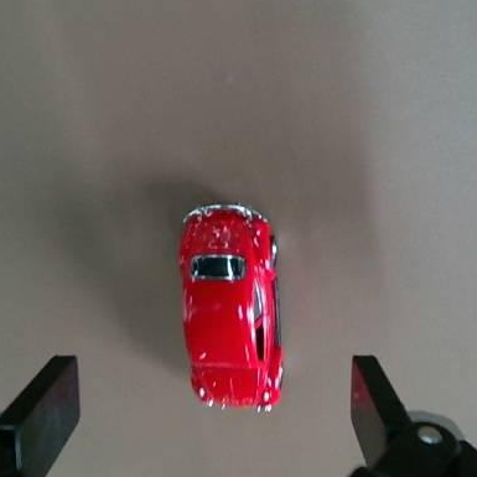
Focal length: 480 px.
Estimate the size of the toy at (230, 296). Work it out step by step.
True size ≈ 9.7 cm
Edge pixels: (226, 205), (235, 405)
Apparent size = √((235 - 226)² + (405 - 205)²) = 200 px
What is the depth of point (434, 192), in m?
0.216
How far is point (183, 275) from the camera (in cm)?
21.6
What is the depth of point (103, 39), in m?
0.228
